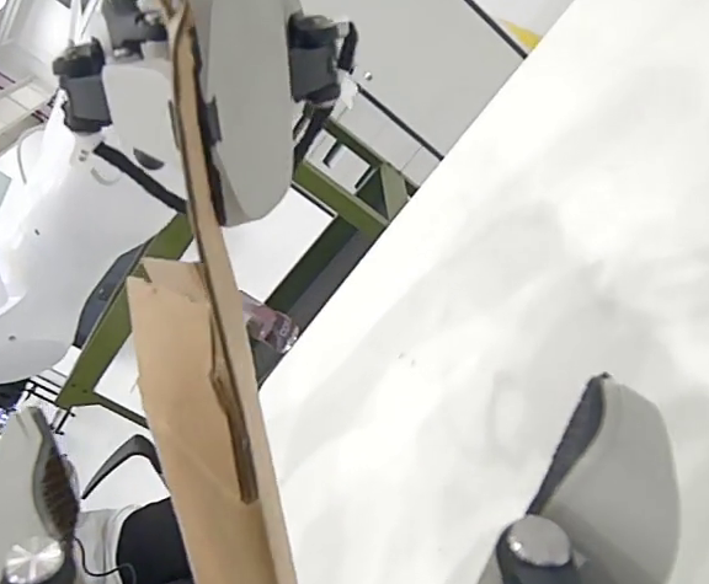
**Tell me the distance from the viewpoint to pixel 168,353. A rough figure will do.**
Around 0.13m.

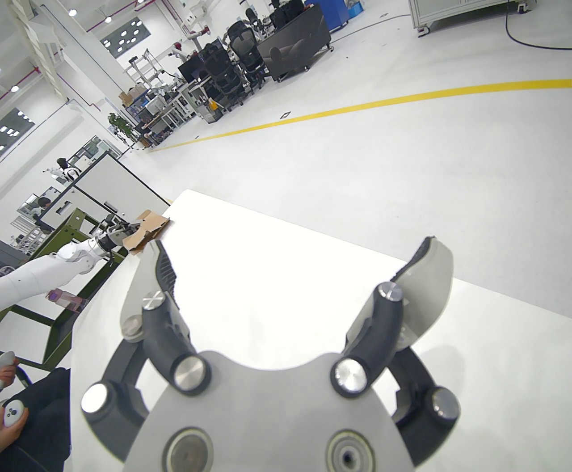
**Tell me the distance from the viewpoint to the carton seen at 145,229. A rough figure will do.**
Around 0.68m.

